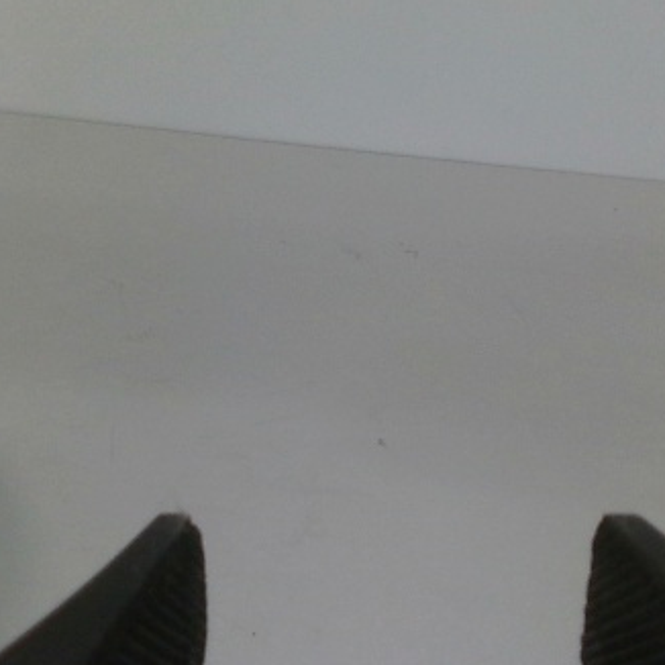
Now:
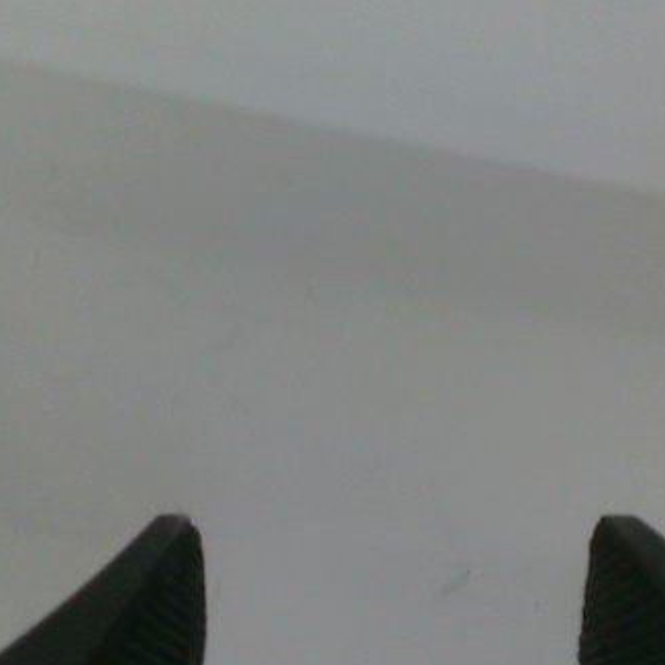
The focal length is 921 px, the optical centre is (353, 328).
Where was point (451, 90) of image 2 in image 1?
[531, 127]
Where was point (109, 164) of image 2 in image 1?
[179, 305]
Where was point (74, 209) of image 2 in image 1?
[151, 383]
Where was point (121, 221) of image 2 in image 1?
[197, 392]
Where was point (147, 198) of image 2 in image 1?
[220, 352]
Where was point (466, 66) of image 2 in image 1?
[545, 103]
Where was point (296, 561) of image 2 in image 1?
out of view
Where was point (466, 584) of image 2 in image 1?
out of view
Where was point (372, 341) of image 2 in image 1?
[451, 531]
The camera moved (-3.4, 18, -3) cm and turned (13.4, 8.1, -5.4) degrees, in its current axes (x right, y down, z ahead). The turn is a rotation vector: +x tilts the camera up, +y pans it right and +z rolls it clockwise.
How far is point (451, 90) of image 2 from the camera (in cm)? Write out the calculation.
Match in image 1: (531, 127)
Lens distortion: small
Corrected for the turn = (531, 127) rotated by (-13.4, -8.1, 5.4) degrees = (403, 358)
Parallax in y = 358 - 90 = 268 px
Pixels from centre = 358 - 328 = 30 px
Depth = (focal length × move down - pixels from centre × move ahead) / parallax = (921 × 18 - 30 × (-3)) / 268 = (16578 - (-90)) / 268 = 16668 / 268 = 62.2 cm
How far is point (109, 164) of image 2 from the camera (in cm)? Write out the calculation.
Match in image 1: (179, 305)
Lens distortion: small
Corrected for the turn = (179, 305) rotated by (-13.4, -8.1, 5.4) degrees = (27, 503)
Parallax in y = 503 - 164 = 339 px
Pixels from centre = 503 - 328 = 175 px
Depth = (focal length × move down - pixels from centre × move ahead) / parallax = (921 × 18 - 175 × (-3)) / 339 = (16578 - (-525)) / 339 = 17103 / 339 = 50.5 cm
